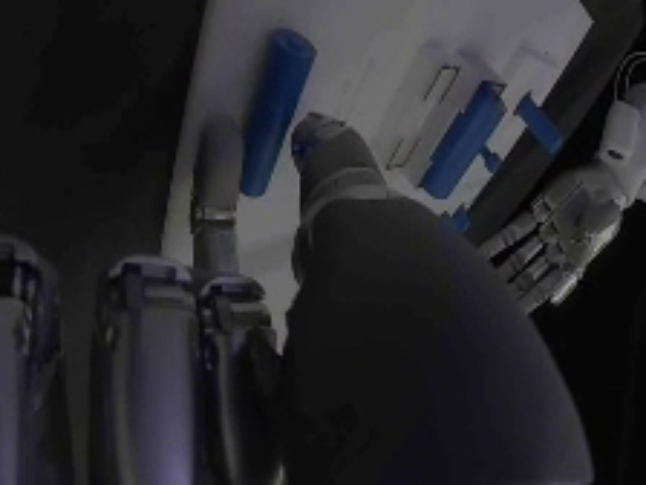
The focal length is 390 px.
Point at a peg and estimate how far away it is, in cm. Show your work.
Location: (278, 108)
Opposite edges: (242, 195), (296, 34)
Size in the image = √((296 - 242)² + (195 - 34)²) = 170 px
Real size ≈ 5.6 cm
Distance = focal length × real size / size in the image = 390 × 5.6 / 170 = 12.8 cm
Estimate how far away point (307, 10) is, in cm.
12.3
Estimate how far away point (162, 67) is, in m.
0.110
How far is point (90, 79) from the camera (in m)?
0.099
